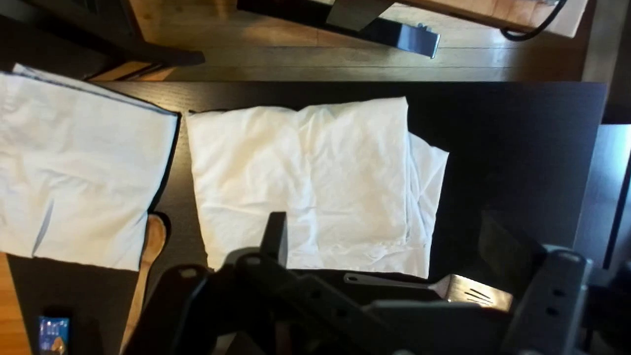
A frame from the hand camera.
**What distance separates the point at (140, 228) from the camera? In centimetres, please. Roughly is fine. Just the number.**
55

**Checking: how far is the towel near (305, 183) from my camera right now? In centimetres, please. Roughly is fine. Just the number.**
55

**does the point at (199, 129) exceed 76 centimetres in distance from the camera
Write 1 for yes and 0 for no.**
0

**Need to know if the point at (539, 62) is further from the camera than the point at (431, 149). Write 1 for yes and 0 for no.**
1

